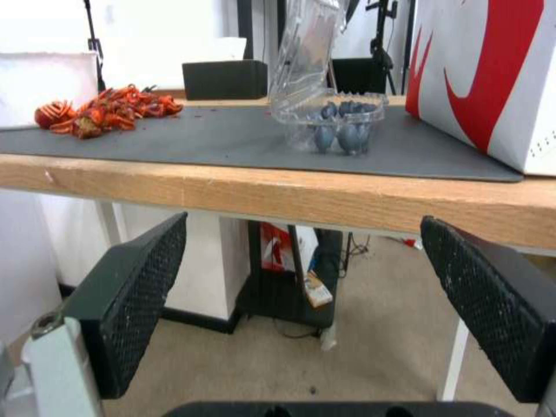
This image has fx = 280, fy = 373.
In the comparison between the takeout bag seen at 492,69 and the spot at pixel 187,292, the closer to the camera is the takeout bag seen at 492,69.
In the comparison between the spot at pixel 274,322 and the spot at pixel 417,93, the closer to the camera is the spot at pixel 417,93.
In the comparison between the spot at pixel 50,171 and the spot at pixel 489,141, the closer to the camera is the spot at pixel 489,141.
